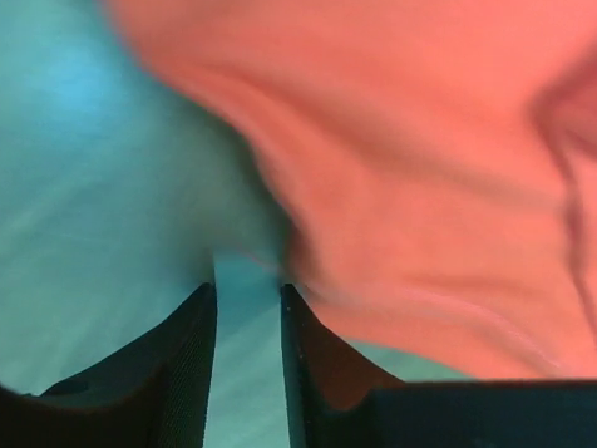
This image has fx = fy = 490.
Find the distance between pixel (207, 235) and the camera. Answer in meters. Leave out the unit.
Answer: 0.140
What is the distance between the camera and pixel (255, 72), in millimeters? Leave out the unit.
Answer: 118
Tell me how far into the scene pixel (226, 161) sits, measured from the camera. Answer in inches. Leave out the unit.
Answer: 5.1
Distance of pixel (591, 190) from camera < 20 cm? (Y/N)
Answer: Y
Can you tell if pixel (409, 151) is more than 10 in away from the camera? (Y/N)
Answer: N
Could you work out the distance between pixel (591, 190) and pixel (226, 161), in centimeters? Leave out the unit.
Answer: 10.6
